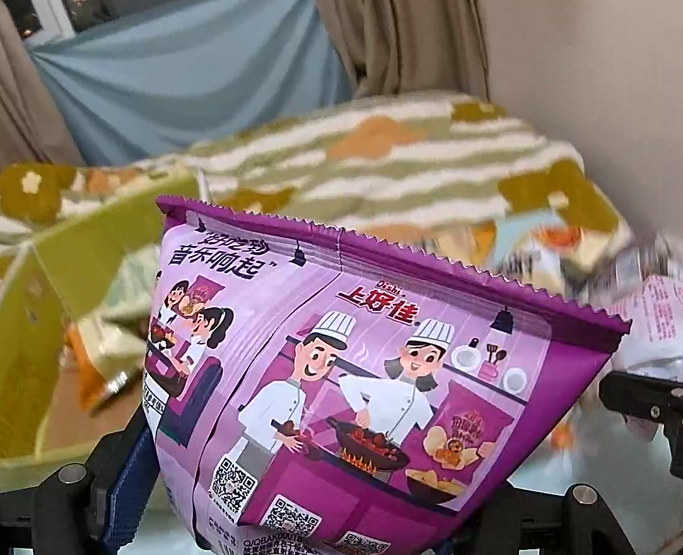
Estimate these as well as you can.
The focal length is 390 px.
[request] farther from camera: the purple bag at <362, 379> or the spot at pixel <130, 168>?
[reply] The spot at pixel <130, 168>
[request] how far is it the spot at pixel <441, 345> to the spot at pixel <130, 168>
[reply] Approx. 55.7 inches
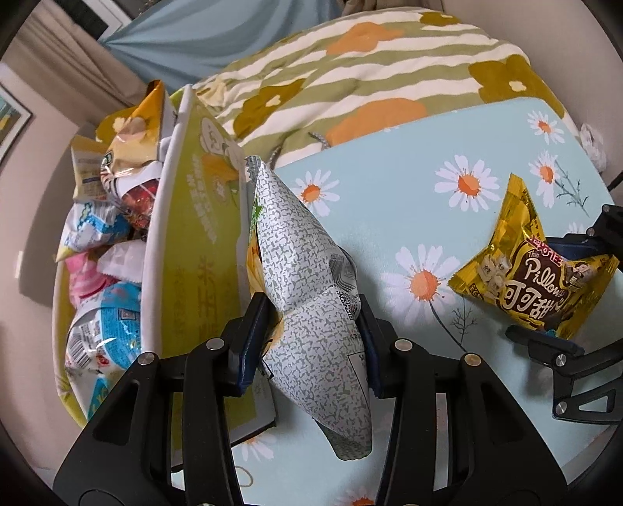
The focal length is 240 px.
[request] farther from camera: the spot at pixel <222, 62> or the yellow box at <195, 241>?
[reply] The spot at pixel <222, 62>
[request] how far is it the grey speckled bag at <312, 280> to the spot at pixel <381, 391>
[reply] Approx. 1.9 inches
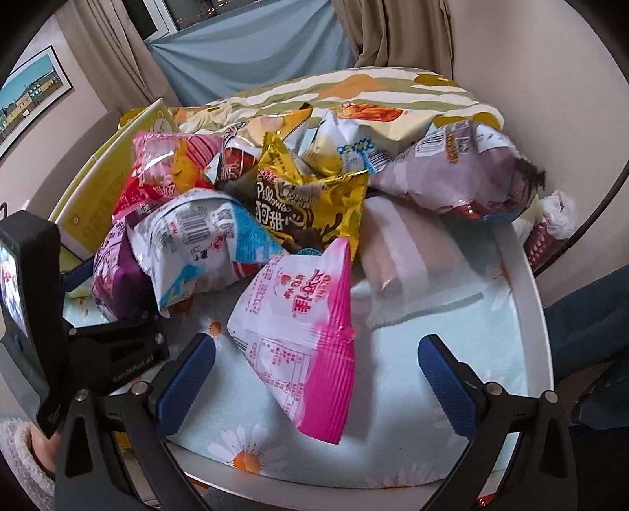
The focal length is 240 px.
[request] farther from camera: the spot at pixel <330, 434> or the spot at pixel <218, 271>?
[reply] The spot at pixel <218, 271>
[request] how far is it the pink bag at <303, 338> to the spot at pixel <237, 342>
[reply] Approx. 1.8 inches
